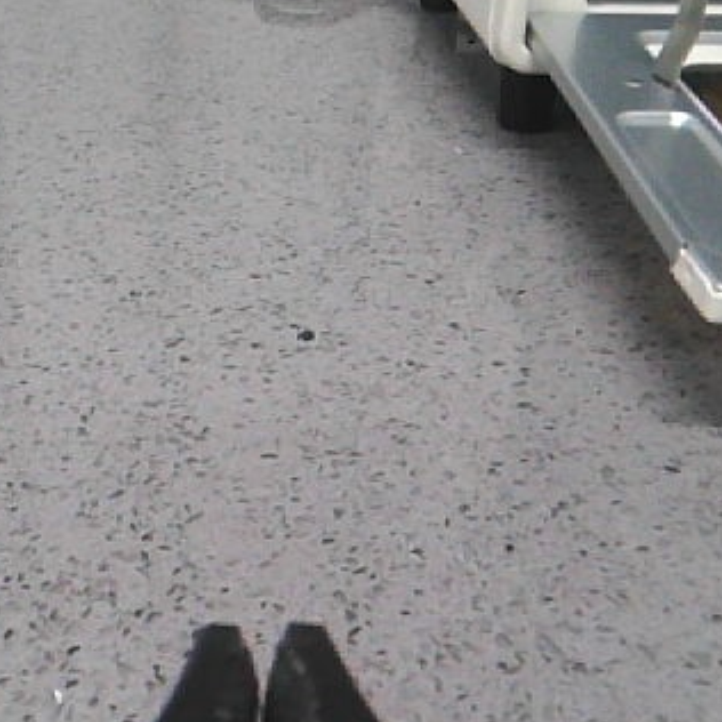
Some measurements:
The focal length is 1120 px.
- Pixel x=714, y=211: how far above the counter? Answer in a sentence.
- It's 0.034 metres up.
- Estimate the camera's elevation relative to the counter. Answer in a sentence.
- The camera is at 0.137 metres.
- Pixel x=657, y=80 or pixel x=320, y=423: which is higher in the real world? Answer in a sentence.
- It's pixel x=657, y=80.
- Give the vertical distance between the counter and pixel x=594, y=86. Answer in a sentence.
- It's 0.038 metres up.
